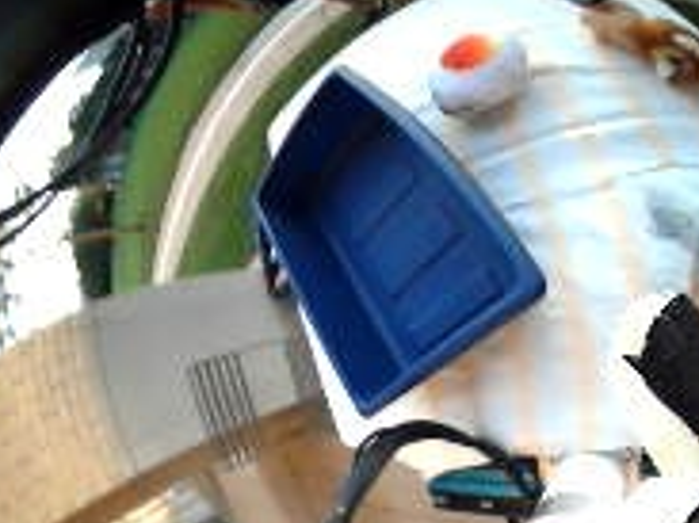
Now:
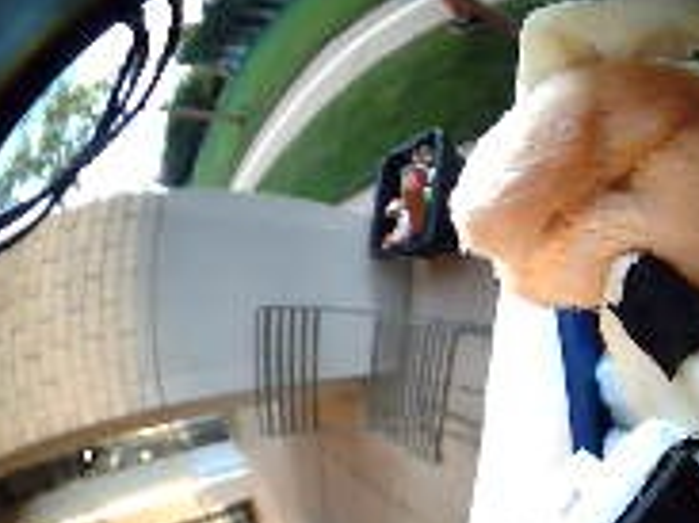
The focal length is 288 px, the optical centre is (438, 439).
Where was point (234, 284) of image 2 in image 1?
[167, 359]
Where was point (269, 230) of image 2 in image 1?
[181, 307]
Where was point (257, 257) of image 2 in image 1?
[179, 331]
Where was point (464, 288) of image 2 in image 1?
hidden
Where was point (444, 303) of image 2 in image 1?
hidden
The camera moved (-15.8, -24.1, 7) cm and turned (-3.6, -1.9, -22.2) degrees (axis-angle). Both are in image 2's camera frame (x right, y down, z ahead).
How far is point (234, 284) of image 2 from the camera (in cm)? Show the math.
Same point in image 1: (167, 359)
Lens distortion: too large to triangulate
Depth ≈ 85.2 cm
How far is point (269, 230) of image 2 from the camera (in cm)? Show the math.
Same point in image 1: (181, 307)
Lens distortion: too large to triangulate
Depth ≈ 86.3 cm
